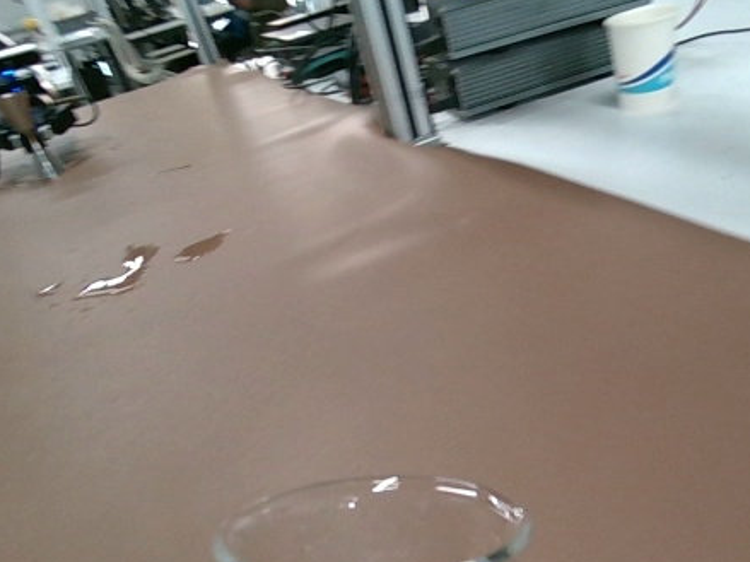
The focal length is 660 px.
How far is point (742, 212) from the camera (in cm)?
44.4
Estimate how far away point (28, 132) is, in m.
0.98
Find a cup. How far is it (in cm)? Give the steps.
Location: (643, 31)
Endpoints: (640, 7), (640, 113)
Size in pixels = 113 − 7 = 106 px
True size ≈ 9.7 cm
Distance from the camera = focal length × true size / size in pixels = 660 × 9.7 / 106 = 60.4 cm
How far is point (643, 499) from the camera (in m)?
0.26
